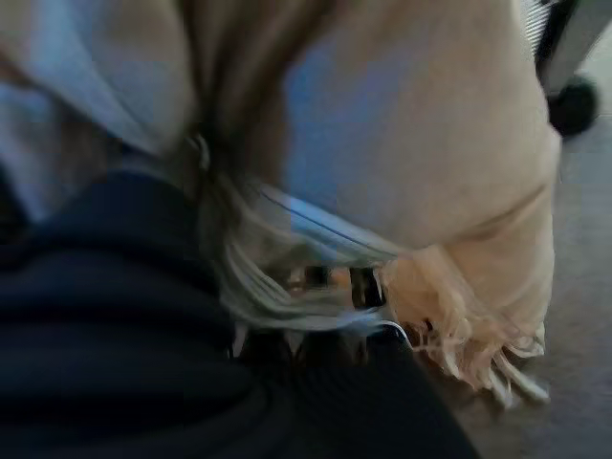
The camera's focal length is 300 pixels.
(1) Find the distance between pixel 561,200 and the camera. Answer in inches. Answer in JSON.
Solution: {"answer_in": 12.0}
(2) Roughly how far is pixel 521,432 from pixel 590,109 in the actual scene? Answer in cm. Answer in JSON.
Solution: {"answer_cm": 32.8}
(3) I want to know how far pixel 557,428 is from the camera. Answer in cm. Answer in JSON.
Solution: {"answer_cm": 22.7}
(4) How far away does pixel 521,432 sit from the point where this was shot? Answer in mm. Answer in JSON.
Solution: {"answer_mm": 233}
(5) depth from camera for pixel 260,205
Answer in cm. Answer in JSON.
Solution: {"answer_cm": 7.8}
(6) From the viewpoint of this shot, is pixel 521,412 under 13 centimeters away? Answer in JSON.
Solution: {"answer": false}
